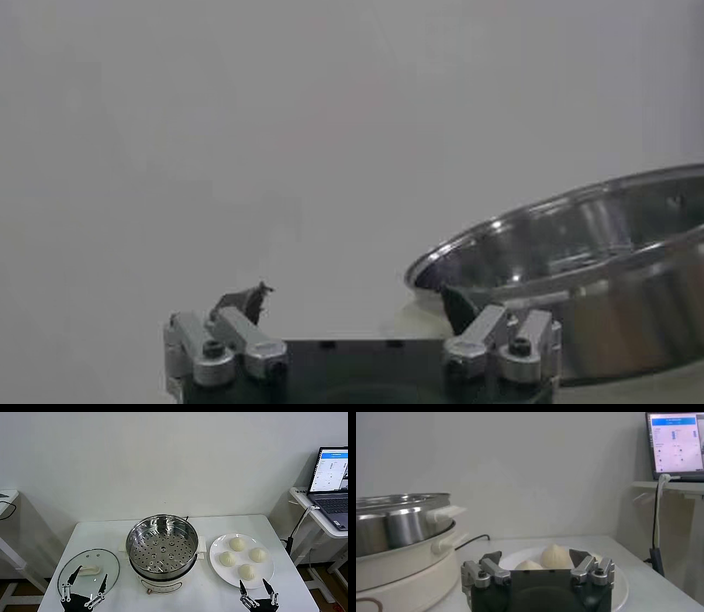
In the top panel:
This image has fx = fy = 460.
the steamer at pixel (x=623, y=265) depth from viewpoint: 296 millimeters
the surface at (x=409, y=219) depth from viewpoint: 716 millimeters
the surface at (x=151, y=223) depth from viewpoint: 615 millimeters
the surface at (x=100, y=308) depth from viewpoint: 596 millimeters
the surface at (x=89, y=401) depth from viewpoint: 590 millimeters
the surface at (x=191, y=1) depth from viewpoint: 632 millimeters
